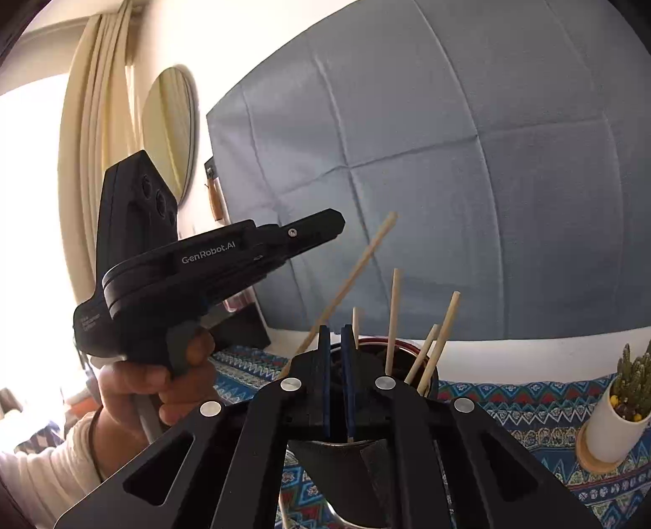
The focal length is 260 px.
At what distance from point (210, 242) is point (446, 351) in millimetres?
412

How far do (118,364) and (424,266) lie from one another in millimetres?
380

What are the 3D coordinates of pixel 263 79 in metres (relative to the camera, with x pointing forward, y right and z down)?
(0.426, -0.130, -0.385)

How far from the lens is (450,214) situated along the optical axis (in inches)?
12.66

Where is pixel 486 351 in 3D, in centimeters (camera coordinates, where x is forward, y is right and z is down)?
(34.2, 25.9, 13.9)

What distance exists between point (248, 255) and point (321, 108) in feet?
1.208

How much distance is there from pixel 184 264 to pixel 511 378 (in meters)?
0.453

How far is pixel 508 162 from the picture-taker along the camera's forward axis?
248 mm

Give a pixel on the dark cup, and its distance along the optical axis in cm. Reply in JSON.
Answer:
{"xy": [406, 355], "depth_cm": 16.6}

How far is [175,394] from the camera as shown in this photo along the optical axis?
11.5 centimetres

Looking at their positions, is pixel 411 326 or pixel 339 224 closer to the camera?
pixel 339 224

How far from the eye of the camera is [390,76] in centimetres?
29.7

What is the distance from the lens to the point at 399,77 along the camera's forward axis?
290mm

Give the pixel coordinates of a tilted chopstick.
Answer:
(350, 280)

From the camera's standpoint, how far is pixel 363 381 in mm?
82

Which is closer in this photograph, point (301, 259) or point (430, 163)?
point (430, 163)

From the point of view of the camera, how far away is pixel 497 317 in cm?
32.1

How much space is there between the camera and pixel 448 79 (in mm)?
253

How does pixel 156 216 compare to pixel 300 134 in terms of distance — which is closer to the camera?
pixel 156 216
